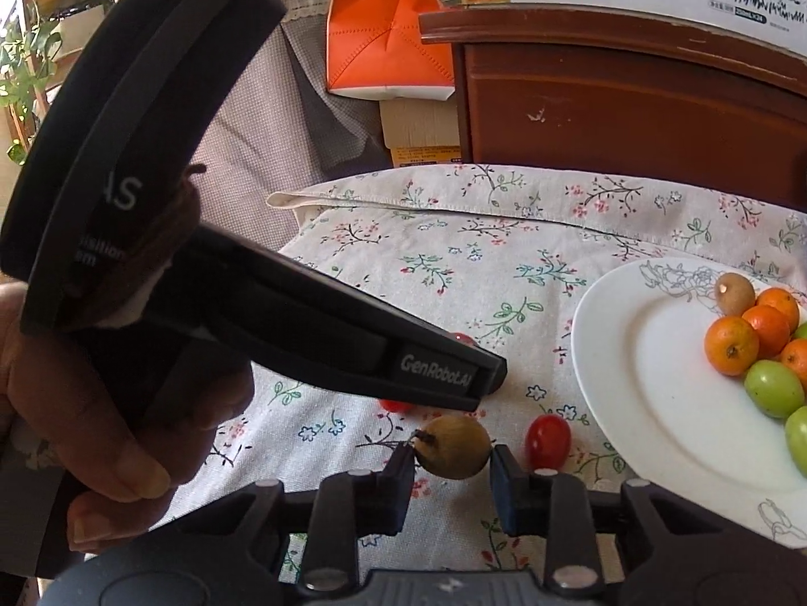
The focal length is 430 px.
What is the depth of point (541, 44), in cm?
26.4
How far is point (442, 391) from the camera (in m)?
0.107
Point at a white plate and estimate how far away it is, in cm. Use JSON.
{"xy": [644, 380], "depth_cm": 19.9}
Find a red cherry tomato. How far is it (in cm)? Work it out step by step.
Location: (547, 442)
Opposite edges: (524, 442), (572, 442)
Size in pixels = 572 - 524 = 48 px
Physical size ≈ 2.0 cm
Depth = focal length × physical size / size in pixels = 430 × 2.0 / 48 = 17.9 cm
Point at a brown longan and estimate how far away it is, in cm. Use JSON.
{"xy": [458, 444], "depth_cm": 13.3}
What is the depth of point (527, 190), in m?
0.325
